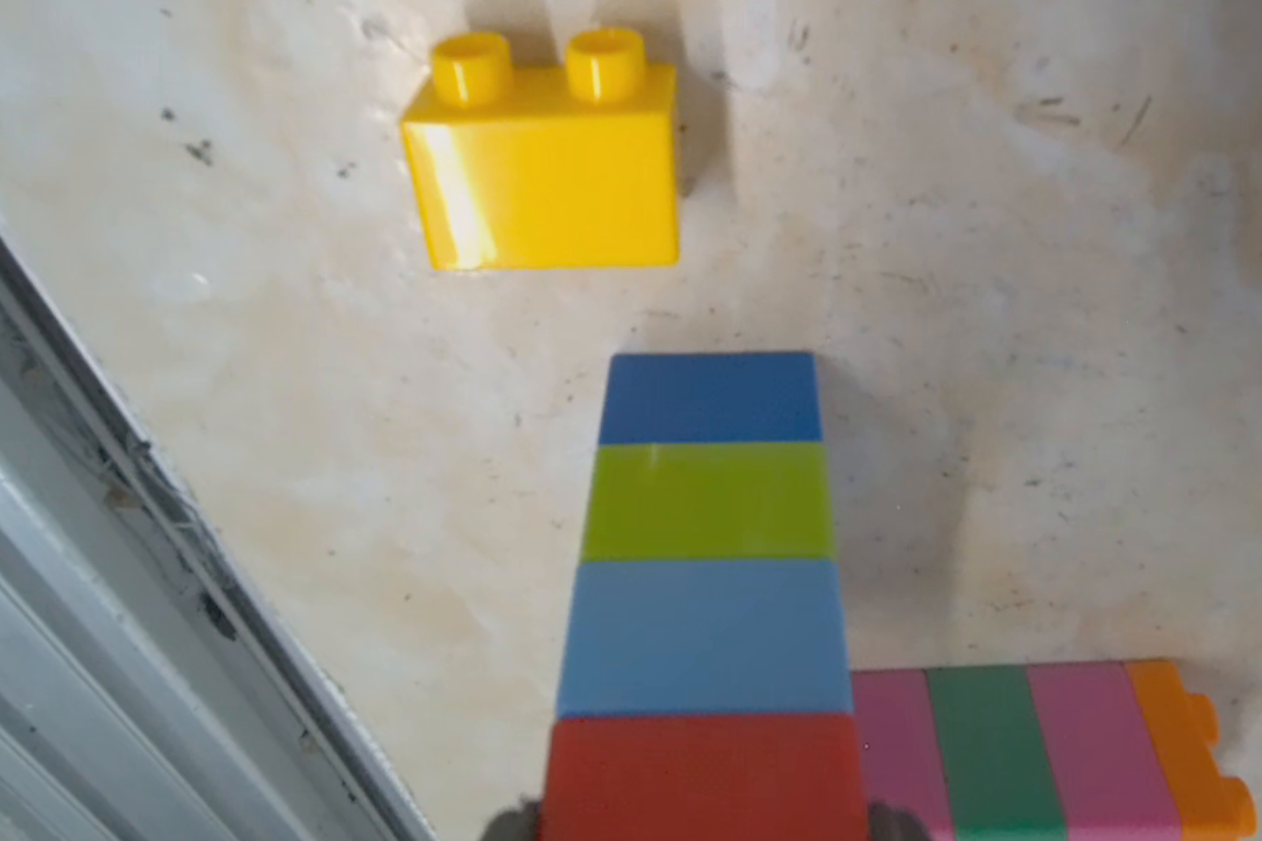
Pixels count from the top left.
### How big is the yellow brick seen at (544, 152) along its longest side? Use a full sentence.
In real life, the yellow brick seen at (544, 152) is about 3.2 centimeters long.

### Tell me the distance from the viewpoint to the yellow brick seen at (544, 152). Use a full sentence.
The range from the camera to the yellow brick seen at (544, 152) is 10.8 centimeters.

